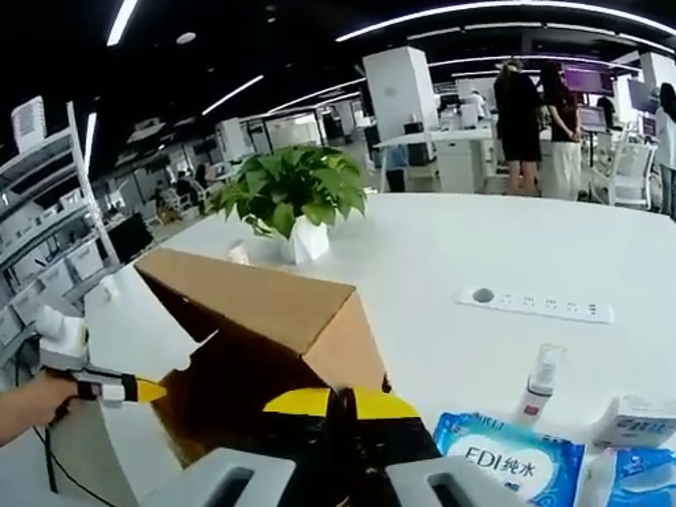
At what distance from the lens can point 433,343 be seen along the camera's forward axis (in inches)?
15.16

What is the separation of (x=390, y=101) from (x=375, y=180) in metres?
1.859

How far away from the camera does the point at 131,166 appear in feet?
15.697

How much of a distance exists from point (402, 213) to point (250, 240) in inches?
21.96

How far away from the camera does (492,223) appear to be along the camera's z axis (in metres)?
0.687

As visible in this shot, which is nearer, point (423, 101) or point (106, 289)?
point (106, 289)

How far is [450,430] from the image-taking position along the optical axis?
22.8 cm

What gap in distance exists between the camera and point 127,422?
1.051ft

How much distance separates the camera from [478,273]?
511mm

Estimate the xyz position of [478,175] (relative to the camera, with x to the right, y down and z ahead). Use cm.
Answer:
(164.5, -92.0, 290.6)

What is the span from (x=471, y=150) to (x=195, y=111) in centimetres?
558.3

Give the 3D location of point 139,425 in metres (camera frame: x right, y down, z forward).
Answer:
(-0.338, 0.291, 0.318)

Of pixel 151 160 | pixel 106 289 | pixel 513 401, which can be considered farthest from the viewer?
pixel 151 160

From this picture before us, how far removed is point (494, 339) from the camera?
354mm

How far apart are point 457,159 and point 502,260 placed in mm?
2706

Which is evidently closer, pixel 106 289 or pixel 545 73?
pixel 106 289

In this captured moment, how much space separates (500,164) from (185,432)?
3.150 metres

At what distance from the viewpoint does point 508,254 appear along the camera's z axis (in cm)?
53.7

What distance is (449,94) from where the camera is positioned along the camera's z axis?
5.263 metres

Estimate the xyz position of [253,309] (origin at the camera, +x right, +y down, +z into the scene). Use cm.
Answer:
(-3.7, 2.4, 11.7)

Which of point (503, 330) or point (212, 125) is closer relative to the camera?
point (503, 330)

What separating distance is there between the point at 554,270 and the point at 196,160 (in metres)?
6.826

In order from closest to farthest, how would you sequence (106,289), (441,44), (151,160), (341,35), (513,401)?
(513,401) → (106,289) → (341,35) → (441,44) → (151,160)
